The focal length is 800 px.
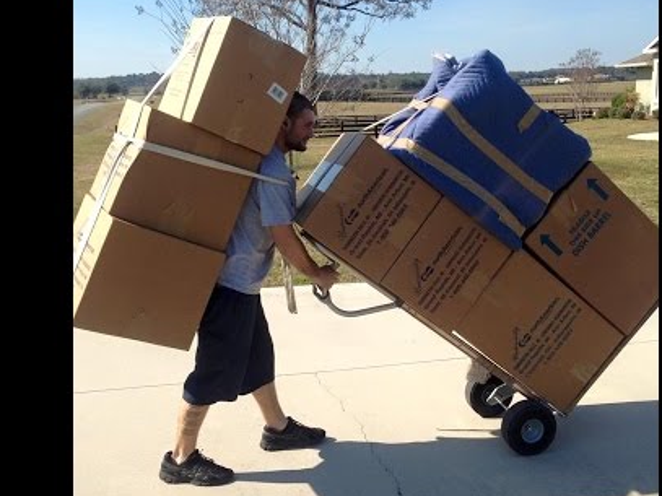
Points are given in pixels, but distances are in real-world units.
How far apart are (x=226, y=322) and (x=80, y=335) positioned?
245 centimetres

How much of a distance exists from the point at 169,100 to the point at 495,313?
1565 mm

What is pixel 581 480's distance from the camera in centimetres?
342

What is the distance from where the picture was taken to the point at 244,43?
289cm

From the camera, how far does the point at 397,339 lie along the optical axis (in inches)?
206

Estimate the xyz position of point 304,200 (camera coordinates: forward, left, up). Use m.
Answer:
(3.17, 0.10, 0.19)

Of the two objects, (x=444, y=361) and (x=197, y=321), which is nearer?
(x=197, y=321)

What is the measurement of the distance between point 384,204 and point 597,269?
1.03 meters

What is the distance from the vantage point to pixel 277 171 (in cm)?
307

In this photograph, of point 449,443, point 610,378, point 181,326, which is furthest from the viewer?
point 610,378

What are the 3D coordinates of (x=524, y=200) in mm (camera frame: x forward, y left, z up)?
(3169, -777, 189)

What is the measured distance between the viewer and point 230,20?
2927mm

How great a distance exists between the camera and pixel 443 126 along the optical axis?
10.1ft

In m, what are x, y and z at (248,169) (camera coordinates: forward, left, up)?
(3.01, 0.31, 0.29)

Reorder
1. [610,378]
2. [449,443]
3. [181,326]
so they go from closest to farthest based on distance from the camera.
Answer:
[181,326] → [449,443] → [610,378]

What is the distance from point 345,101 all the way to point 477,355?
10.4 metres

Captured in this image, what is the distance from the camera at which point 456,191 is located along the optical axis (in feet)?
10.1

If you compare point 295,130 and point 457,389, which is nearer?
point 295,130

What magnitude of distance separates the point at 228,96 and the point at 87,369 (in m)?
2.49

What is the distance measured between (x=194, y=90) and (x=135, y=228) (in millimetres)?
542

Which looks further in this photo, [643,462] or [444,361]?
[444,361]

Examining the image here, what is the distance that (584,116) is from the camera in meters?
36.9

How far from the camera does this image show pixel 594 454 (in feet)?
12.0
